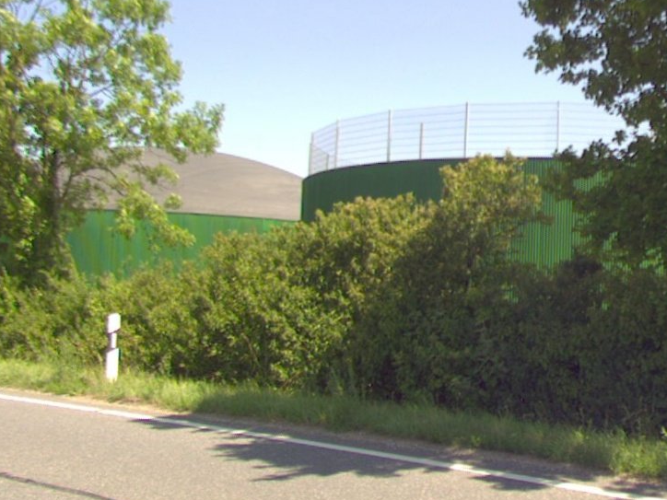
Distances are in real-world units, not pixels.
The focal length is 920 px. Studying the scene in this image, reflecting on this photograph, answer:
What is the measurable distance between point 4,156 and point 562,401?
1594cm

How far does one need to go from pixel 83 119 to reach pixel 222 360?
844cm

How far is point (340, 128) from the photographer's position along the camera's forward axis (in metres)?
28.3

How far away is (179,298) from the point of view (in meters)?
14.9

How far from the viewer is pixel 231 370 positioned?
1320 cm

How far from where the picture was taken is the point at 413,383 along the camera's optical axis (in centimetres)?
1063

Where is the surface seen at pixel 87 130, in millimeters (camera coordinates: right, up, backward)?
(-4671, 2263, -19181)

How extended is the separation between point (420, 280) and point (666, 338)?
3.57m

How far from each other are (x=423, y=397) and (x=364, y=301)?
1905 millimetres

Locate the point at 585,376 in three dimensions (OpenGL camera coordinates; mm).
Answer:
(2619, -1275, -9250)

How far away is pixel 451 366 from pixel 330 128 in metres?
19.6

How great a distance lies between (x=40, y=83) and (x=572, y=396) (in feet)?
41.1

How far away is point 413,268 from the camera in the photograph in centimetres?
1159

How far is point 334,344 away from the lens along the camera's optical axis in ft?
38.9

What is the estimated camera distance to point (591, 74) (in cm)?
983

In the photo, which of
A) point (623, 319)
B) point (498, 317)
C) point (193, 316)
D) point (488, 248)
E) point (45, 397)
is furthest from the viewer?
point (193, 316)

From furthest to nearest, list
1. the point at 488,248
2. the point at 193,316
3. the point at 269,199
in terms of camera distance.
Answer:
1. the point at 269,199
2. the point at 193,316
3. the point at 488,248

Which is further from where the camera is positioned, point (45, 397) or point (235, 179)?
point (235, 179)

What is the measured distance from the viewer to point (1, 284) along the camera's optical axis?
19.0 meters

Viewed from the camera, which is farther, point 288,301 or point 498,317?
point 288,301

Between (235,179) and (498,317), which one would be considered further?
(235,179)

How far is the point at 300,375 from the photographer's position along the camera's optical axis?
39.6 ft

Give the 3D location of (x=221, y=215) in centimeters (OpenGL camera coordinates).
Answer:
(-437, 133, -3894)
